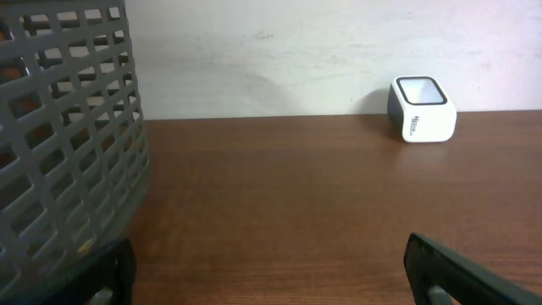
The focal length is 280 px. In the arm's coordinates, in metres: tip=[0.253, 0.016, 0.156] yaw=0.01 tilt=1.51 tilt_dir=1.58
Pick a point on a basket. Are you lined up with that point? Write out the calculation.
Basket: at (58, 145)
Going straight down, the gripper lands: below the picture
Gap right in the picture ≈ -0.165 m
Gap up in the picture ≈ 0.121 m
Picture right, in the arm's axes = (cos(yaw), sin(yaw)) = (cos(0.01), sin(0.01)) = (1.000, 0.010)
Picture up, in the arm's axes = (-sin(yaw), cos(yaw)) = (-0.010, 1.000)
Move = gap right · picture right + gap up · picture up = -0.165 · (1.000, 0.010) + 0.121 · (-0.010, 1.000) = (-0.166, 0.119) m
Target = tip + move = (0.253, 0.016) + (-0.166, 0.119) = (0.087, 0.135) m
Length of the move = √((-0.166)² + 0.119²) = 0.204 m
Lined up (within 0.02 m)? 0.204 ≥ 0.02, so no
